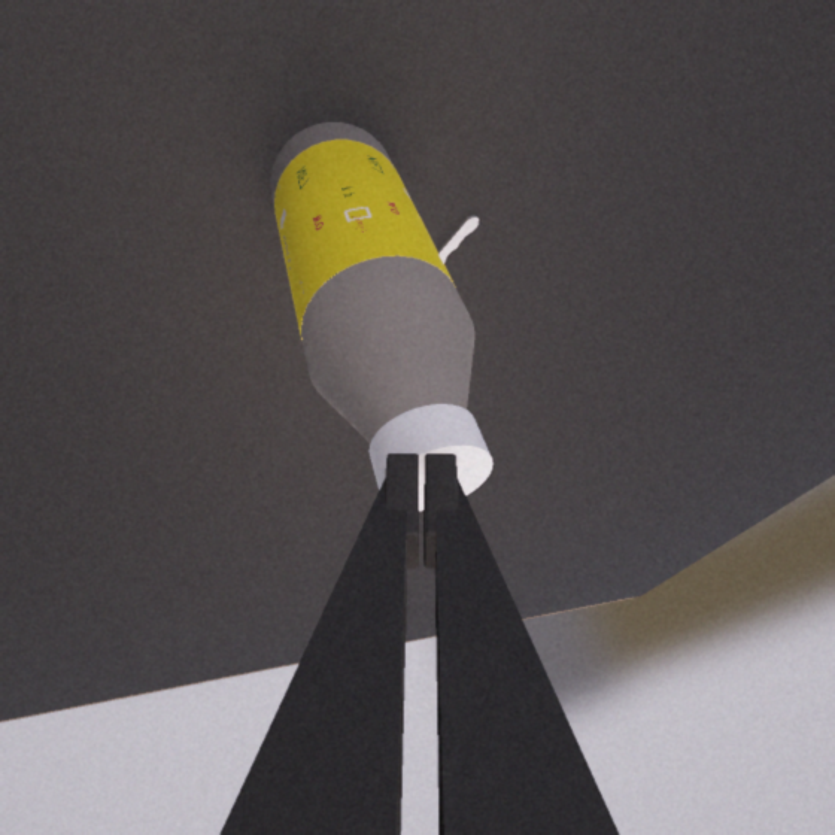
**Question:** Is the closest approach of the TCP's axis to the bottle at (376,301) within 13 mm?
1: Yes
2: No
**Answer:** 2

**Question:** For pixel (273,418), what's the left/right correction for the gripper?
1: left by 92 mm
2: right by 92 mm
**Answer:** 1

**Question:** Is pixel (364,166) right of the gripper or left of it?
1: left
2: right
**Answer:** 1

